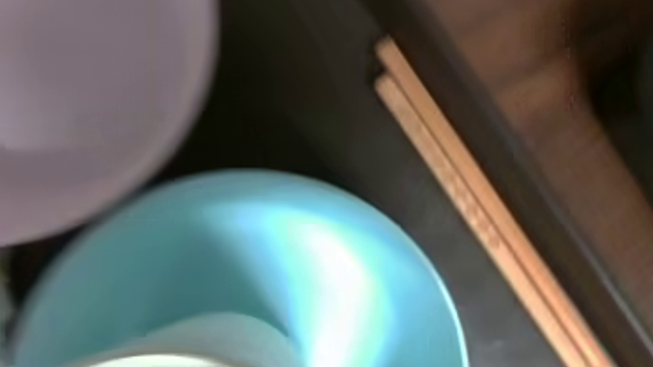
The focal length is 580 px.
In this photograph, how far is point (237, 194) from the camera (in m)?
0.17

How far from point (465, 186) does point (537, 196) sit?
2.9 centimetres

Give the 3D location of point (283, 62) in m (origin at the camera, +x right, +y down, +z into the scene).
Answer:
(-0.014, -0.042, 0.207)

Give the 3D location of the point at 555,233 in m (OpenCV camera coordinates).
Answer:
(0.085, 0.019, 0.204)

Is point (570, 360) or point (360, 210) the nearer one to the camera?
point (360, 210)

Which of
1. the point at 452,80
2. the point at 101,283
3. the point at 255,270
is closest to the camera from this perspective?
the point at 101,283

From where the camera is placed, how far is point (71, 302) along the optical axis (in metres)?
0.16

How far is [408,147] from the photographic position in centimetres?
20.6

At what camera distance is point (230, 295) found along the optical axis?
7.41 inches

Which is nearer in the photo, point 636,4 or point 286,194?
point 286,194

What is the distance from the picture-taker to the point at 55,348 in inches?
6.14

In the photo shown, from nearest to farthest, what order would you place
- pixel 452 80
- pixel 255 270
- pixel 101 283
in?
pixel 101 283 → pixel 255 270 → pixel 452 80

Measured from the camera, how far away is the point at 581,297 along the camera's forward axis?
0.20 m

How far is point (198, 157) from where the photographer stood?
0.671 feet

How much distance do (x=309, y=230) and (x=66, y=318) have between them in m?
0.07

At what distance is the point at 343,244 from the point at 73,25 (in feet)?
0.39

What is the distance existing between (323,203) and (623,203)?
0.405 feet

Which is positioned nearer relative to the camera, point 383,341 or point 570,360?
point 383,341

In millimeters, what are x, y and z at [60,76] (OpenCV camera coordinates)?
(-87, -35, 205)

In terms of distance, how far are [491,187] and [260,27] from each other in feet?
0.33

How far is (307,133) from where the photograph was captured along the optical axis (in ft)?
0.68

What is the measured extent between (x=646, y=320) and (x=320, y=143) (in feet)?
0.47

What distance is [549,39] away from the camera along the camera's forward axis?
8.34 inches
